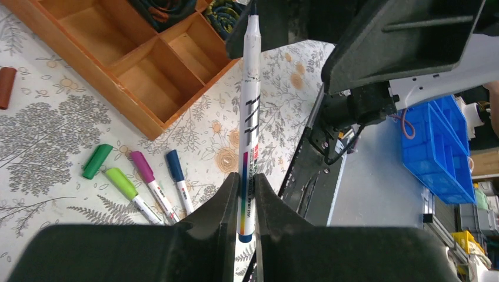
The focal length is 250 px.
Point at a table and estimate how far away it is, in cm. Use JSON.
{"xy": [47, 135], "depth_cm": 26.1}
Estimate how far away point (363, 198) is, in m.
0.58
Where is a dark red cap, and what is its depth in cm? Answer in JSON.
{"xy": [5, 87], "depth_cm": 24.3}
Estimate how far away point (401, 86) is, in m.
0.43
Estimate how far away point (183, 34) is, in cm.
39.5
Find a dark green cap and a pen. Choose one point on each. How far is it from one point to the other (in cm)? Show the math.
Dark green cap: at (97, 160), depth ≈ 27.4 cm
Pen: at (250, 100), depth ≈ 12.6 cm
Offset across the image ≈ 17.2 cm
Depth offset = 27.4 - 12.6 = 14.8 cm
Total distance = sqrt(offset across the image^2 + depth offset^2) = sqrt(17.2^2 + 14.8^2) = 22.7 cm
